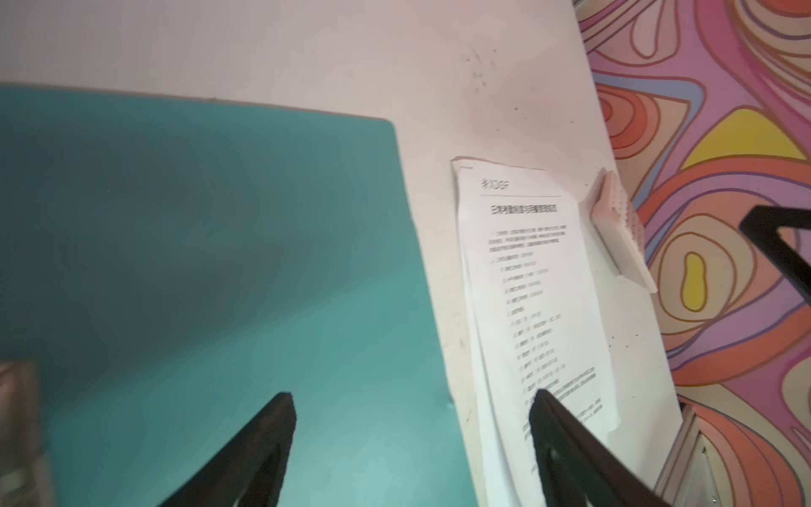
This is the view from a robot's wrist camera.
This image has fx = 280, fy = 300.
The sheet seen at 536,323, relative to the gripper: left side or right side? Right, no doubt.
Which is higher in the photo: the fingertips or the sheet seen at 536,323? In the photo, the sheet seen at 536,323 appears higher than the fingertips.
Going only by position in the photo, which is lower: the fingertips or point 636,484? Point 636,484 is lower in the photo.
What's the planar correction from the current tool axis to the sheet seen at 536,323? Move the gripper 13.5 centimeters to the right and 10.6 centimeters down.
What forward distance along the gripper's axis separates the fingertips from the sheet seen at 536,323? 16.6 centimeters or so.
